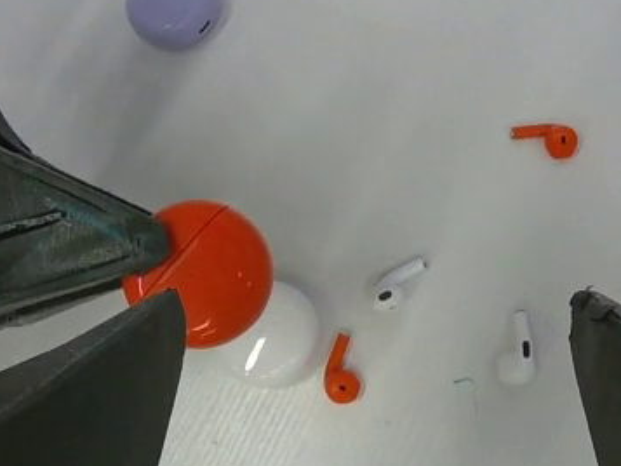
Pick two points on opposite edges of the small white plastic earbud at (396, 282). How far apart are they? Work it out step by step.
Physical size ≈ 3.1 cm
Edges: (377, 309), (416, 257)
Size in pixels = √((416 - 377)² + (309 - 257)²) = 65 px
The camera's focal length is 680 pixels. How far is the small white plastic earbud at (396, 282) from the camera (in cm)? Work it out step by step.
Depth = focal length × physical size / size in pixels = 680 × 3.1 / 65 = 32.4 cm
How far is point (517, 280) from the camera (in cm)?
31.9
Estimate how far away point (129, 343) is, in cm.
11.6
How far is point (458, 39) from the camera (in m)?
0.353
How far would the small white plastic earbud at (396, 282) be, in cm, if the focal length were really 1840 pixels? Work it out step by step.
Depth = focal length × physical size / size in pixels = 1840 × 3.1 / 65 = 87.8 cm
